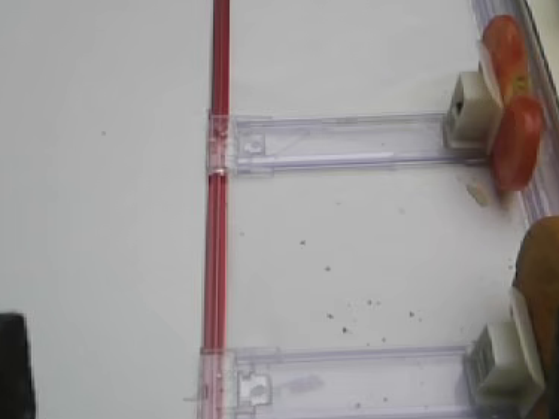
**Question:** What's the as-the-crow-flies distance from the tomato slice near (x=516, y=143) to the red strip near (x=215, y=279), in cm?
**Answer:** 15.9 cm

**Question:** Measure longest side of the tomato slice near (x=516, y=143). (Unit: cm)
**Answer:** 4.6 cm

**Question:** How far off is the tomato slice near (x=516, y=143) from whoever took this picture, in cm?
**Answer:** 34.4 cm

